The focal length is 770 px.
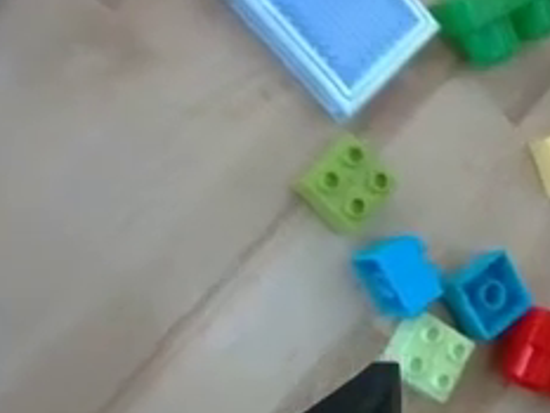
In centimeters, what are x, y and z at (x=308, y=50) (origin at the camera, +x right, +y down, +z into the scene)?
(1.6, -6.7, 34.3)

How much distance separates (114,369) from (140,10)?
14.8 centimetres

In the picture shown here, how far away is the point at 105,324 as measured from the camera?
0.33 m

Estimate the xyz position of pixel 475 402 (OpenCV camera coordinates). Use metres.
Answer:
(0.099, 0.098, 0.366)

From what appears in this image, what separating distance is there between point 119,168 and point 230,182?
44 mm

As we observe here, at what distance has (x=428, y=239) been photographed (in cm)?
36.9

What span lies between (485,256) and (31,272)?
193 mm

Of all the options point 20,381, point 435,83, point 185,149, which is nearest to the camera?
point 20,381

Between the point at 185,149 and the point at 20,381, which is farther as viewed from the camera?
the point at 185,149

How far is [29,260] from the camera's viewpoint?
326mm

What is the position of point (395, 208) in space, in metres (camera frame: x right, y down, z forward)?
(0.058, 0.001, 0.366)

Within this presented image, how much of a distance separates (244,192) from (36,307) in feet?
0.31

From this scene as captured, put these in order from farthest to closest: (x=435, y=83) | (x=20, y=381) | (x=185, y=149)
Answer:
(x=435, y=83) > (x=185, y=149) > (x=20, y=381)

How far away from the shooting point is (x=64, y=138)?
0.34m

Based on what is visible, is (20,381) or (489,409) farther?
(489,409)

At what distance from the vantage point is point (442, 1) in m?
0.37

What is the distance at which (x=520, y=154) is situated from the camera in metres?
0.39

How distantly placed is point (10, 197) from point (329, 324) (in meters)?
0.14

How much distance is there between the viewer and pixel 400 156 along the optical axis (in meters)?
0.37

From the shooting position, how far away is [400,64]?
354 mm

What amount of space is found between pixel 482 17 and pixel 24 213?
0.699ft

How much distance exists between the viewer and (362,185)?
342 millimetres

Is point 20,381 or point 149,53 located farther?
point 149,53
